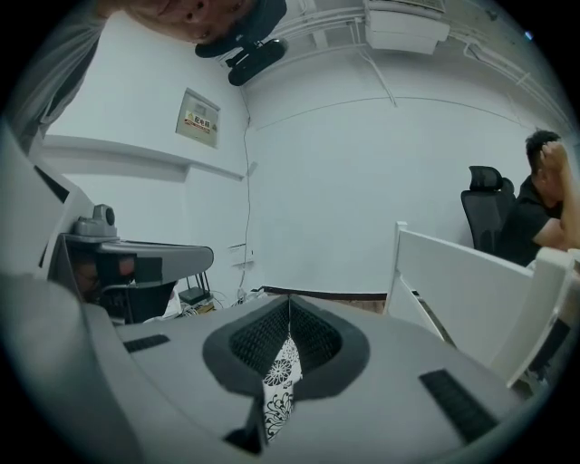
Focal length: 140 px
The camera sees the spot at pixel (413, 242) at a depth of 20 centimetres.
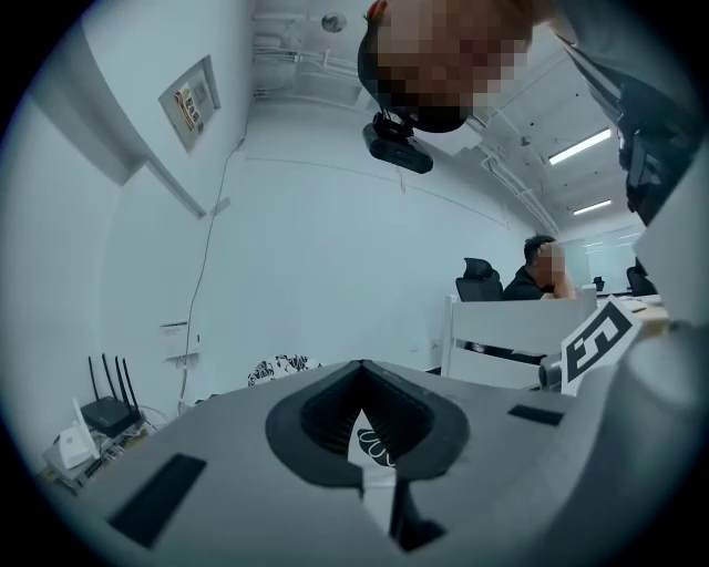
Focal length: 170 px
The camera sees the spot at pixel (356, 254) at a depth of 118 centimetres.
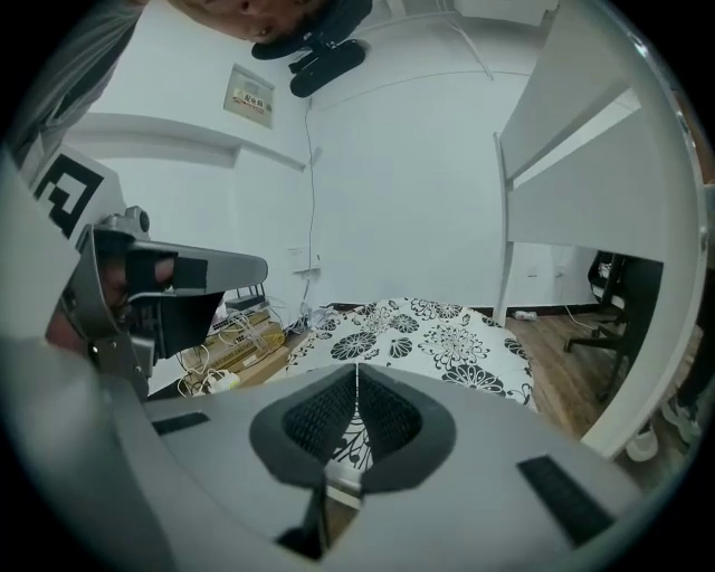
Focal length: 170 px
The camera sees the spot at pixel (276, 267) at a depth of 113 centimetres.
